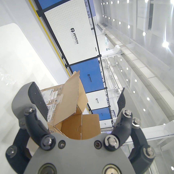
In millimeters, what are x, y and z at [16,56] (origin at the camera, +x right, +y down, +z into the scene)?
(-334, -143, 365)

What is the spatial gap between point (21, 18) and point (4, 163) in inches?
73.18

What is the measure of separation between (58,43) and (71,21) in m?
0.646

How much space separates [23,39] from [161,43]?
597.4cm

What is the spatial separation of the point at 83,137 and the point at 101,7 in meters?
9.727

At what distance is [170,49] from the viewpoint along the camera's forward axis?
3.973 meters

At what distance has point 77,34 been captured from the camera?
7.037 ft

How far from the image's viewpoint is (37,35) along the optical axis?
157.4 cm

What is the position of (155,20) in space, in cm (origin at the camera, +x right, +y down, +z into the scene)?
(345.8, -332.3, 407.7)

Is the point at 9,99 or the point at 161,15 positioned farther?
the point at 161,15

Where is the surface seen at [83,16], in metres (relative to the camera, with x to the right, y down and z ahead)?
(-0.082, -1.638, 1.896)

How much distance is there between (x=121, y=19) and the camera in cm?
622.7

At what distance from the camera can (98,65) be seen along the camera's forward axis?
2801mm

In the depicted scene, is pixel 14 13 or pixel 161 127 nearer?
pixel 14 13

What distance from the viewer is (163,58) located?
444.9 centimetres

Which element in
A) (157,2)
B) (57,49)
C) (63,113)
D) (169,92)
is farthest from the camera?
(169,92)

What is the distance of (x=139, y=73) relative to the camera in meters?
5.998

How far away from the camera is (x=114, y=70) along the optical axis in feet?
25.012

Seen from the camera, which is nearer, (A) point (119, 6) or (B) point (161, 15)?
(B) point (161, 15)

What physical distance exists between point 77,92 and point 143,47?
268.83 inches

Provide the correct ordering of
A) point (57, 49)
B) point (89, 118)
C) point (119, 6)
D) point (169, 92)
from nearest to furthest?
1. point (89, 118)
2. point (57, 49)
3. point (169, 92)
4. point (119, 6)

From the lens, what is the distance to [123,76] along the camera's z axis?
24.176ft

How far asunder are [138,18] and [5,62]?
6950mm
